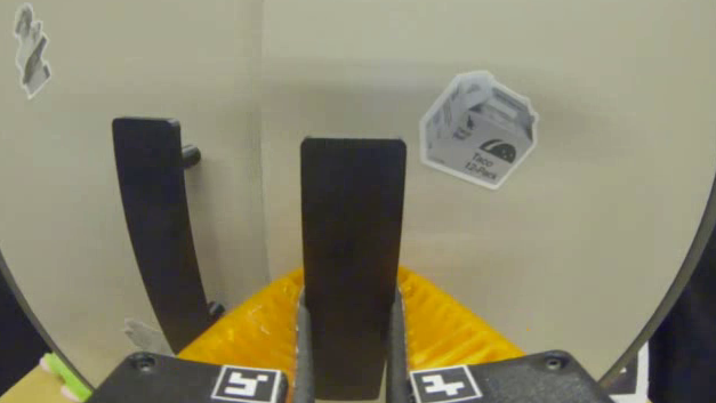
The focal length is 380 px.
The point at <62, 293> is how far from the camera?

20.2 cm

The point at <50, 50> is how far from the camera?

13.0 cm

The point at <327, 227> is how far from the camera?

11.2 cm

The point at <112, 220> is how far from the camera?

16.9 cm

The point at <149, 180> is how far from the camera?

11.9 cm

